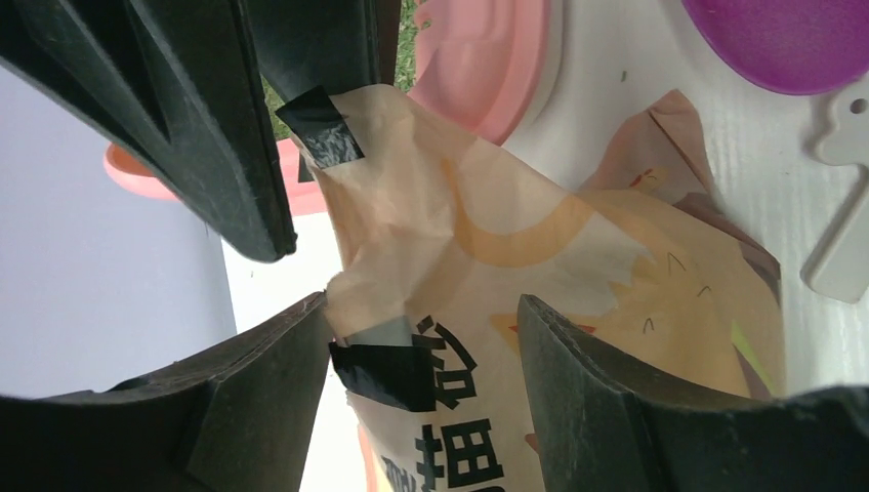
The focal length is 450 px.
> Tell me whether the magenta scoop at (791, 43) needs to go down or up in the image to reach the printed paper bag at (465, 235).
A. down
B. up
A. down
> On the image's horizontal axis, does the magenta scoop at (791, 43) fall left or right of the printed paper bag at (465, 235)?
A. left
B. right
B. right
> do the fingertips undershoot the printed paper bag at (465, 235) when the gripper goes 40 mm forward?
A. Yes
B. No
B. No
